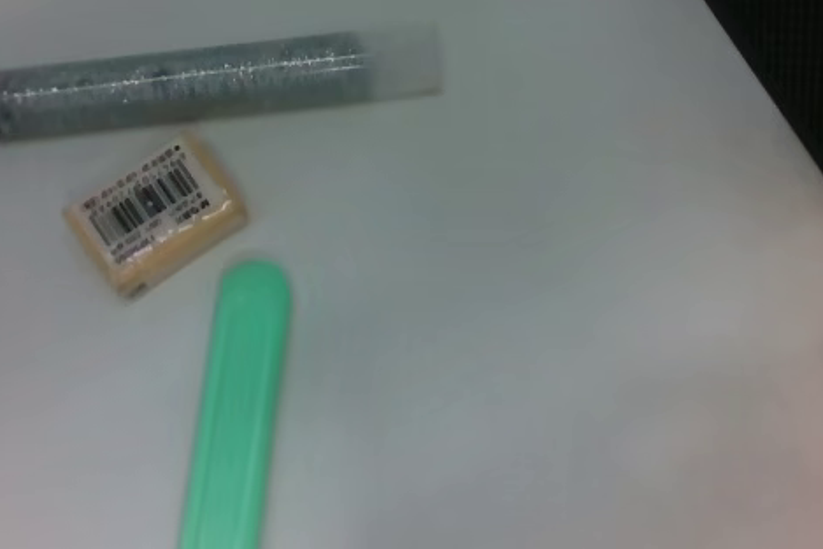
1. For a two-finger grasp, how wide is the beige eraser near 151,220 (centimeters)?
Around 3.2 centimeters, I'd say.
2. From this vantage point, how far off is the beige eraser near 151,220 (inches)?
It's 8.8 inches away.
